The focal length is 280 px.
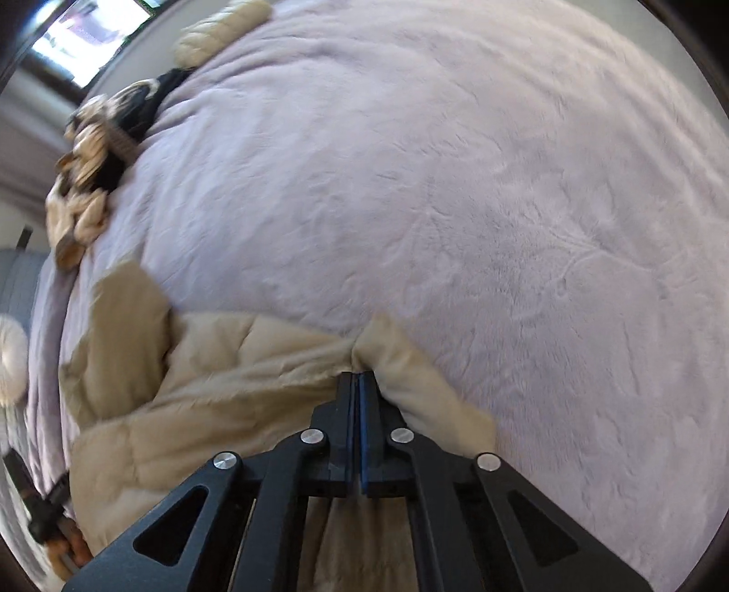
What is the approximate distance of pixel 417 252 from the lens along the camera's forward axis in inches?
4.93

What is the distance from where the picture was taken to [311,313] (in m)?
0.138

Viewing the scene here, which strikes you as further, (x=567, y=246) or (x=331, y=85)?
(x=331, y=85)

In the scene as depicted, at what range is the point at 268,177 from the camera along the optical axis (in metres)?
0.175

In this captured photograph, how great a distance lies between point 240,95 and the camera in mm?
237

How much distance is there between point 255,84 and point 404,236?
28.7 cm

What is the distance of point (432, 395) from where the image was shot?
3.76 inches

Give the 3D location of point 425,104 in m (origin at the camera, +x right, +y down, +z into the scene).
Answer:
(0.044, -0.132, 0.142)

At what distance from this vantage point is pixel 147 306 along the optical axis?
0.157m

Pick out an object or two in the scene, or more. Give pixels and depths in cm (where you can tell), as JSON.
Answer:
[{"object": "bed cover", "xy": [455, 181], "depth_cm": 12.5}, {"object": "jacket", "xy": [227, 373]}]

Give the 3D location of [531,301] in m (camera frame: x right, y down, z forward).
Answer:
(0.073, -0.003, 0.102)

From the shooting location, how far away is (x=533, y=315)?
0.100 metres

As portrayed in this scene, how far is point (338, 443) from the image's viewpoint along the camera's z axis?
0.246 feet

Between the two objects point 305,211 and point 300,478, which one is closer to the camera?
point 300,478

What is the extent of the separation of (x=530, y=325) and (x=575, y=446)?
57mm

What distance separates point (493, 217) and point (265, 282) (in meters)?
0.125

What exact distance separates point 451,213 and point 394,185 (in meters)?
0.035

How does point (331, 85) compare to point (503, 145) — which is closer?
point (503, 145)
